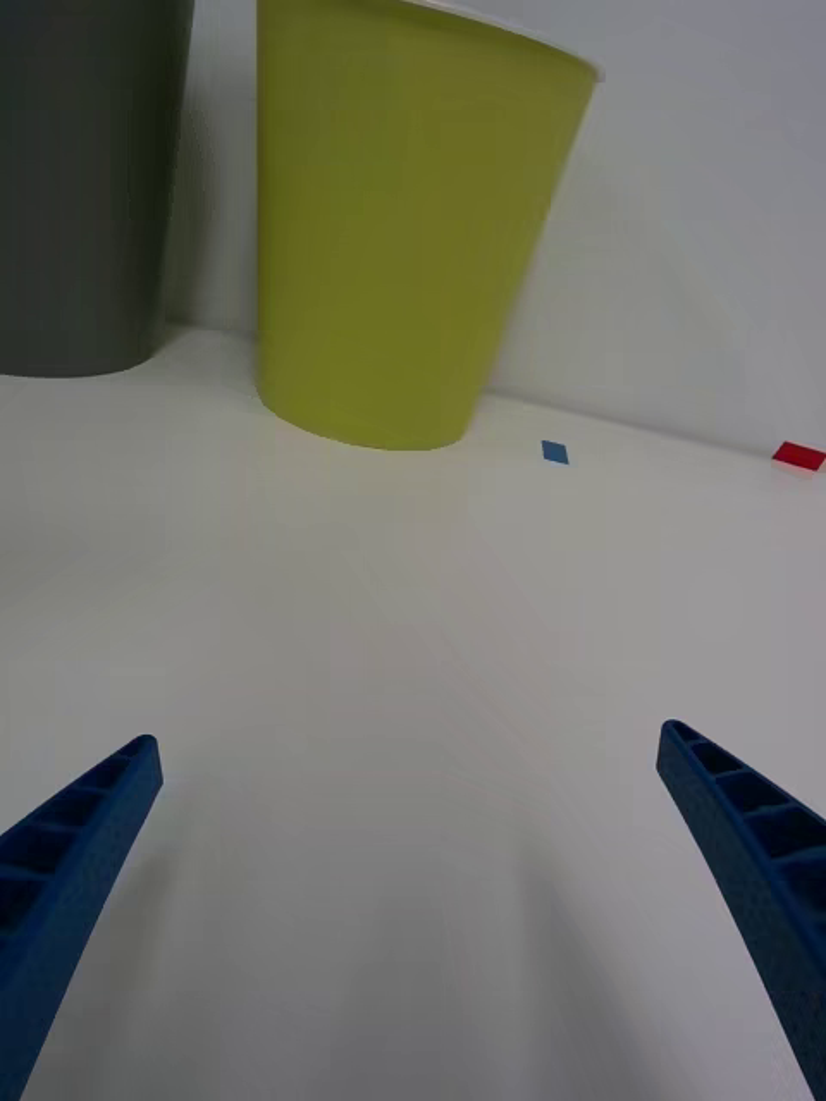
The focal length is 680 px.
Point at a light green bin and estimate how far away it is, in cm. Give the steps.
Location: (405, 226)
Endpoints: (426, 9), (426, 449)
Apparent span = 449 − 9 = 440 px
Physical span ≈ 23.6 cm
Depth = focal length × physical span ÷ apparent span = 680 × 23.6 ÷ 440 = 36.5 cm
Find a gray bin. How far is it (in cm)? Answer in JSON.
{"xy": [78, 190], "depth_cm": 37.7}
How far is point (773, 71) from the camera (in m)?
0.466
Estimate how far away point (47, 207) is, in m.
0.373
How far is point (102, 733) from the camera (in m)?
0.215
